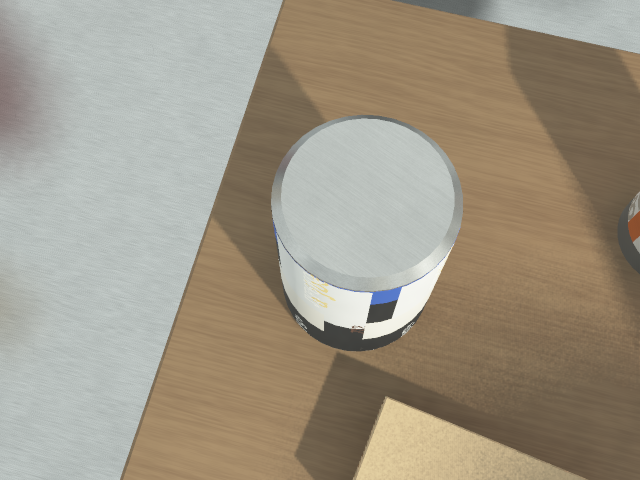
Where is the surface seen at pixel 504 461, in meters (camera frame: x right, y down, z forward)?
(0.080, 0.095, 0.333)

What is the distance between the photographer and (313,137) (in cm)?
30.2

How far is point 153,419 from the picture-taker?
372 millimetres

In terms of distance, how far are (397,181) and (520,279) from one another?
0.132 metres

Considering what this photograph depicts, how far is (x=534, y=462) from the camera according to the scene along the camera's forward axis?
1.093 feet

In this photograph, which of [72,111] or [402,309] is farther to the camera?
[72,111]

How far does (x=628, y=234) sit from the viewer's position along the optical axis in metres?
0.391

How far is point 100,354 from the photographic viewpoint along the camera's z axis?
49.01 inches

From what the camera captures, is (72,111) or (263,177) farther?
(72,111)

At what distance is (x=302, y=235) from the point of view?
0.944 feet

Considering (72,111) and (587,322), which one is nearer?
(587,322)

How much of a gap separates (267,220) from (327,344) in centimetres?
7.5

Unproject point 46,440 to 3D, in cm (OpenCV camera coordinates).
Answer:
(-42.4, 31.1, 119.7)

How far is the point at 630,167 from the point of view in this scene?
42.0cm

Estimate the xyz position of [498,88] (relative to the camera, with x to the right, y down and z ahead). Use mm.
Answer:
(101, -86, 437)

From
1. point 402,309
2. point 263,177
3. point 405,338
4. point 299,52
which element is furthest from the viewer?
point 299,52

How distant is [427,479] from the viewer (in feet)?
1.085

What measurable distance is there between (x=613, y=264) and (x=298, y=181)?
194 millimetres

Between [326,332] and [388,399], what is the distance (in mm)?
42

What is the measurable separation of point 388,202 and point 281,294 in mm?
119

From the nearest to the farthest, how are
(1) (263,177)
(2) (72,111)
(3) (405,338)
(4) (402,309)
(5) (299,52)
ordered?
1. (4) (402,309)
2. (3) (405,338)
3. (1) (263,177)
4. (5) (299,52)
5. (2) (72,111)

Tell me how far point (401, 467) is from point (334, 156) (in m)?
0.137

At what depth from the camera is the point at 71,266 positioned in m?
1.298
